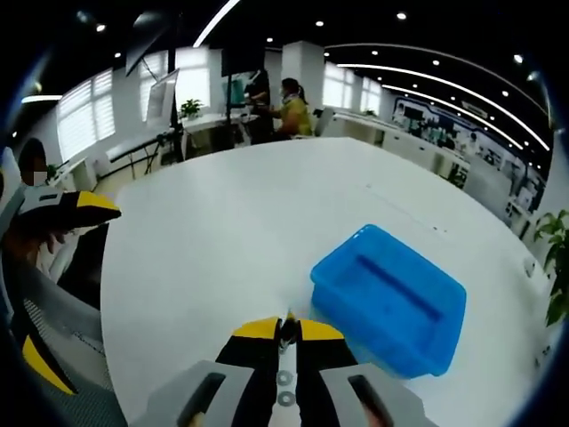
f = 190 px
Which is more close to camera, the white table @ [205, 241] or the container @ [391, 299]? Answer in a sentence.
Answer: The container is in front.
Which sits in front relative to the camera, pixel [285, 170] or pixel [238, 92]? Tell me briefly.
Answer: Going with pixel [285, 170].
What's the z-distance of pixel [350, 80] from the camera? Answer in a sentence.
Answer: The camera is 395.4 cm from pixel [350, 80].
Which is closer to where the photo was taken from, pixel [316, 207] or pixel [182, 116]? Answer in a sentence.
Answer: Pixel [316, 207] is closer to the camera.
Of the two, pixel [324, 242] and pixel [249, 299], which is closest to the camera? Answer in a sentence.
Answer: I'd say pixel [249, 299].
